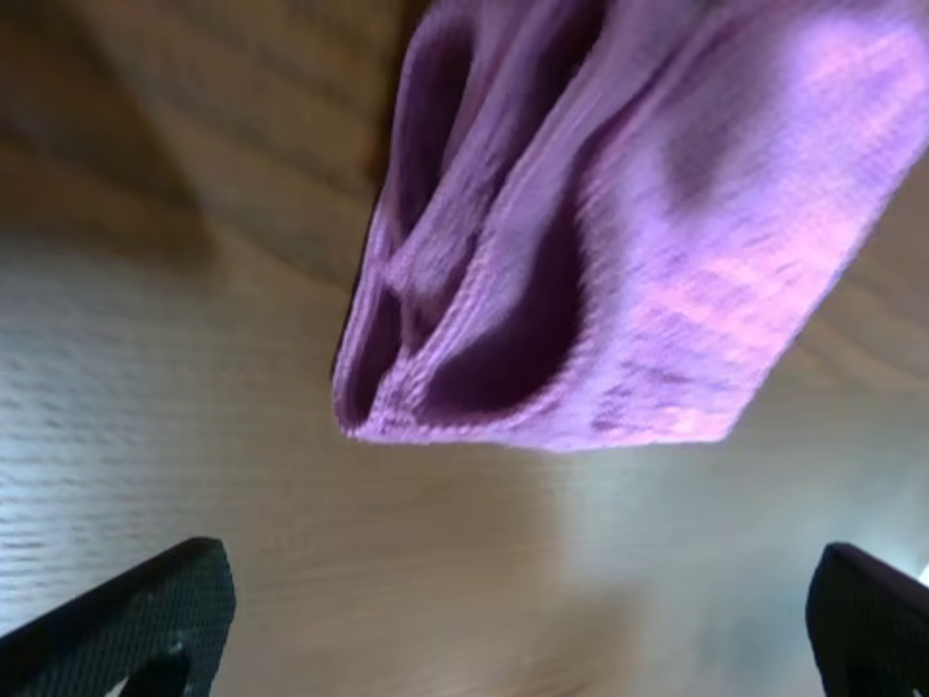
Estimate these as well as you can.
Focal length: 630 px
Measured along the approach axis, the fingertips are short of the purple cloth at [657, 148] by 4cm.
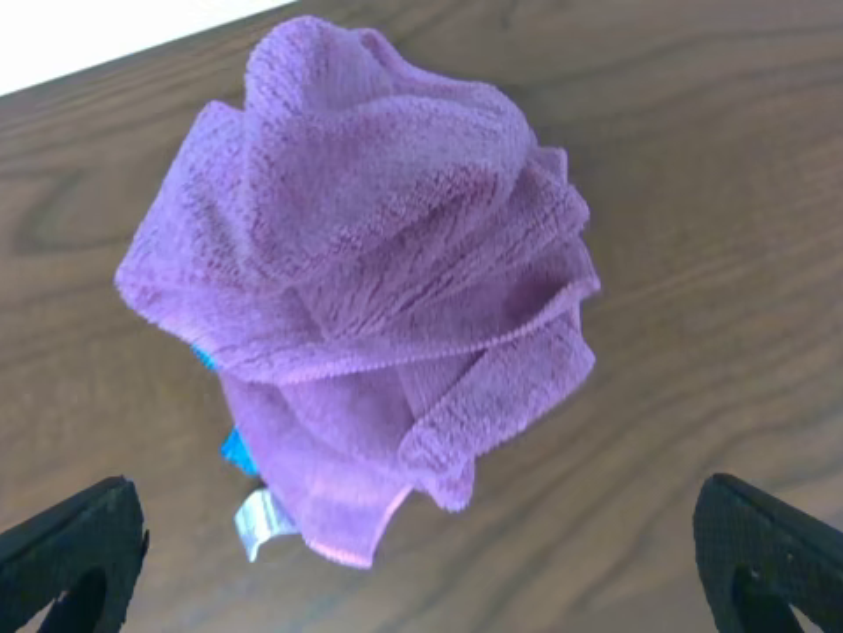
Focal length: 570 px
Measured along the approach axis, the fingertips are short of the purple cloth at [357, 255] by 12cm.
